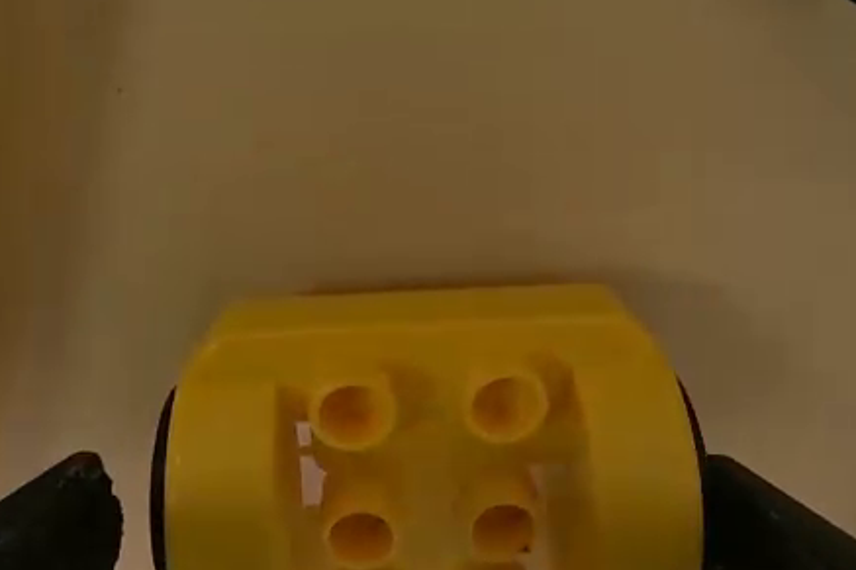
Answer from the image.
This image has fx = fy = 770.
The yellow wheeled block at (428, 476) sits 0.9 cm from the gripper's fingertips.
